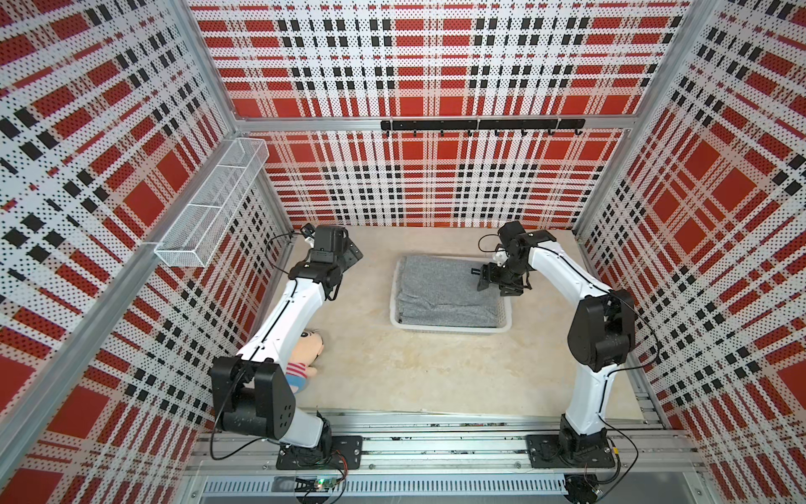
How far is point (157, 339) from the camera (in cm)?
65.6
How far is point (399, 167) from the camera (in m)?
1.067
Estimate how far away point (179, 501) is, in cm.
70.1
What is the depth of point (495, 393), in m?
0.846
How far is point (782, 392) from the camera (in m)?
0.573
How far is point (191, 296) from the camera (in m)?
0.757
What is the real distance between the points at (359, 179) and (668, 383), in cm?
112.6
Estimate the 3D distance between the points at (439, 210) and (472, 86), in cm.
48.2
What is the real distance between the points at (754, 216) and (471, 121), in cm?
67.1
